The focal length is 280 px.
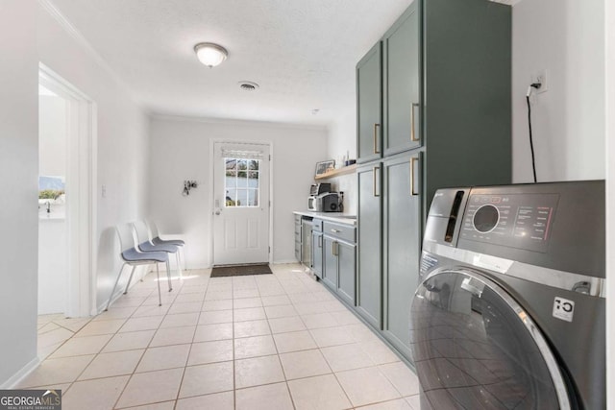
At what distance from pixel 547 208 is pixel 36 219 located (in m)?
2.49

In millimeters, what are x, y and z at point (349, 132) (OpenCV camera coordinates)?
(596, -1027, 4000)

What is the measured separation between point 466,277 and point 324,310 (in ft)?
6.22

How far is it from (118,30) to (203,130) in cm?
225

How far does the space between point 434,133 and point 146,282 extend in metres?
3.65

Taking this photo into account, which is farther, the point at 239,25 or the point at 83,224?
the point at 83,224

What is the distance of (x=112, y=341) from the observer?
2.05 m

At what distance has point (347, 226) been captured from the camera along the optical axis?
8.46 ft

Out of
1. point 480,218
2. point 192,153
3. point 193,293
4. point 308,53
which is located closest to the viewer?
point 480,218

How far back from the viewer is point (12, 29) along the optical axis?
150cm

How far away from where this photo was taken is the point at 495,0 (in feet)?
5.56

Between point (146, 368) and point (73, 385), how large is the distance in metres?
0.35

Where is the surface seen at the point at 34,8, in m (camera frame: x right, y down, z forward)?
(-1.62, -1.17, 1.66)

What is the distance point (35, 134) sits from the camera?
1.68 m

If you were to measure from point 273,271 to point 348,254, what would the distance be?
180 cm

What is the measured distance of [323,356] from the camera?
185 cm

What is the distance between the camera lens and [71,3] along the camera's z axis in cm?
182

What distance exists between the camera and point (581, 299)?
0.67 metres

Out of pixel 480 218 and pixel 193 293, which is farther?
pixel 193 293

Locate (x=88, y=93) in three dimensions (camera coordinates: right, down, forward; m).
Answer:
(-1.87, -0.95, 2.40)

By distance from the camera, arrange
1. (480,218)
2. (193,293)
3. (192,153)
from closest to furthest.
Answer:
(480,218) → (193,293) → (192,153)

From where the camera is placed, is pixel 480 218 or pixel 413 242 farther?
pixel 413 242

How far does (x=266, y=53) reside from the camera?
7.86 feet
